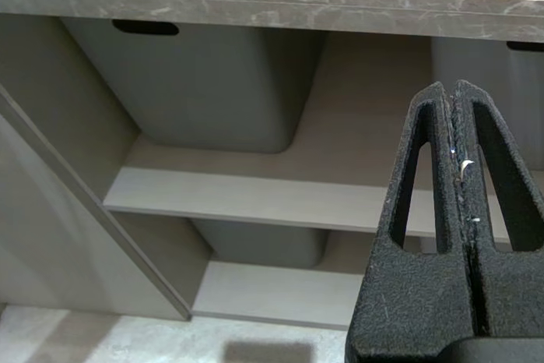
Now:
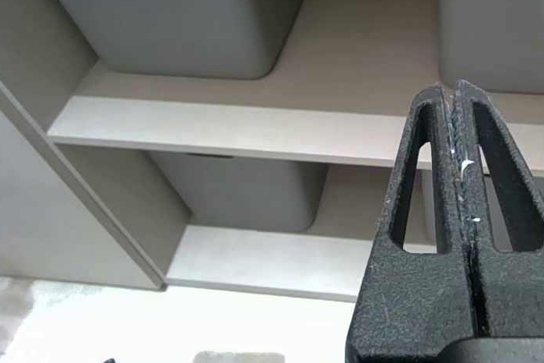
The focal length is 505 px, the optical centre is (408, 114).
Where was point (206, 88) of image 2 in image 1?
[234, 160]
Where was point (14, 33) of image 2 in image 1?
[80, 126]
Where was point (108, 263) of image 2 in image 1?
[142, 299]
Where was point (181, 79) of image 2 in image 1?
[213, 151]
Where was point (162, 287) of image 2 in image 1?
[188, 317]
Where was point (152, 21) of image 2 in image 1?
[192, 111]
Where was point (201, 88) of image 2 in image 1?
[230, 160]
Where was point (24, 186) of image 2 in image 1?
[78, 241]
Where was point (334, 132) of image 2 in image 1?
[344, 203]
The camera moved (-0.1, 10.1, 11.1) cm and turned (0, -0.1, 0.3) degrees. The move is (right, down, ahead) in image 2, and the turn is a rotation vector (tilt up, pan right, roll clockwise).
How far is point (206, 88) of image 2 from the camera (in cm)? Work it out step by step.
In image 1: (234, 160)
Lens distortion: small
Without the rotation = (234, 160) rotated by (0, 0.1, -0.3) degrees = (235, 161)
Parallax in y = 161 - 88 = 73 px
Pixels from centre = 161 - 114 = 47 px
Depth = (focal length × move down - pixels from centre × move ahead) / parallax = (505 × 10.1 - 47 × 11.1) / 73 = (5100.5 - 521.7) / 73 = 4578.8 / 73 = 62.7 cm
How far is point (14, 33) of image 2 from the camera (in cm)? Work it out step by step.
In image 1: (80, 126)
Lens distortion: small
Without the rotation = (80, 126) rotated by (0, 0.1, -0.3) degrees = (81, 128)
Parallax in y = 128 - 33 = 95 px
Pixels from centre = 128 - 114 = 14 px
Depth = (focal length × move down - pixels from centre × move ahead) / parallax = (505 × 10.1 - 14 × 11.1) / 95 = (5100.5 - 155.4) / 95 = 4945.1 / 95 = 52.1 cm
